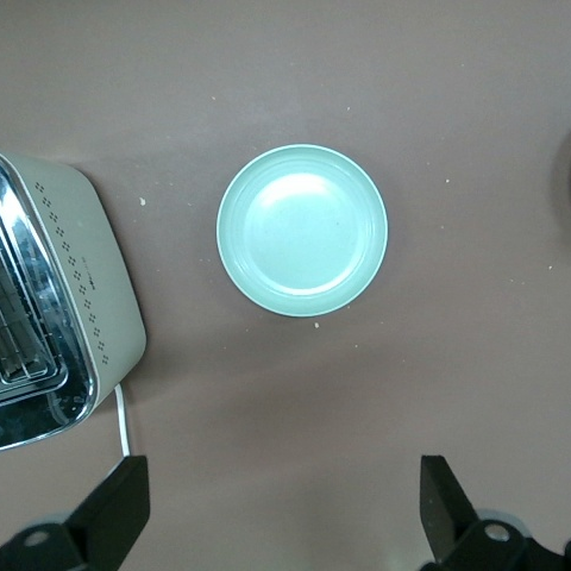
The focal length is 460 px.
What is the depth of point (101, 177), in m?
0.526
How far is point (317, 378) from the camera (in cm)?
58.9
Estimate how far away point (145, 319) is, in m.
0.555
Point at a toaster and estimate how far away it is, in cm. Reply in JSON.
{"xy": [24, 246], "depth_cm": 35.8}
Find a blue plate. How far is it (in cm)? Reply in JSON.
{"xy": [302, 226], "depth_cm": 54.9}
